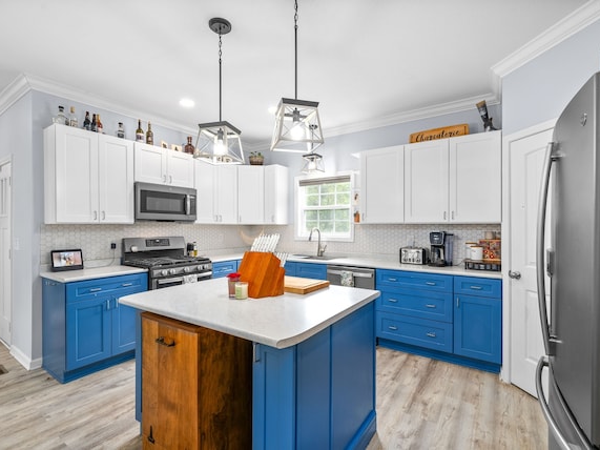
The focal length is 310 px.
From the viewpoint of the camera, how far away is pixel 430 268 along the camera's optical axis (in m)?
3.37

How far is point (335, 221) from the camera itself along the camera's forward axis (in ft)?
15.6

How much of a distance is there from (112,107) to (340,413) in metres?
3.85

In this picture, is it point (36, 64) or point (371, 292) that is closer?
point (371, 292)

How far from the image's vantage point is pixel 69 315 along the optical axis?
2798mm

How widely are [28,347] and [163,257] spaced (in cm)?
154

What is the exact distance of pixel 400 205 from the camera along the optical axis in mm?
3750

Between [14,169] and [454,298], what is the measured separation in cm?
473

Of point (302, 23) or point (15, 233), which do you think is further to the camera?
point (15, 233)

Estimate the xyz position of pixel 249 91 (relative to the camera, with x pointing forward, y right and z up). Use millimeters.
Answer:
(3355, -536, 1414)

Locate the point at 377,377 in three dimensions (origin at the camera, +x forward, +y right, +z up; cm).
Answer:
(291, 72, -142)

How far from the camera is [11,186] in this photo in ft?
11.0

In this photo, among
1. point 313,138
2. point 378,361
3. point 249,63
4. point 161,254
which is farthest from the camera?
point 161,254

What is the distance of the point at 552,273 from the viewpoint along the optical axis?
1.19 meters

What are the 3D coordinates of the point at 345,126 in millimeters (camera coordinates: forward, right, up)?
(4481, 645, 1398)

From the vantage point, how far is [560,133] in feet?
3.68

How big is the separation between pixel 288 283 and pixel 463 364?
218 cm

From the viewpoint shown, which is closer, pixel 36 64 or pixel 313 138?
pixel 313 138

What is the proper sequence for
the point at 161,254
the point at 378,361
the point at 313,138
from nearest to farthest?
the point at 313,138
the point at 378,361
the point at 161,254

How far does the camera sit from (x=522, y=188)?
102 inches

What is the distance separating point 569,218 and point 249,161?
15.6 feet

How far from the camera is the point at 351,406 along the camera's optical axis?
1847mm

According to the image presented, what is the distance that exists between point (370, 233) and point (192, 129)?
293 cm
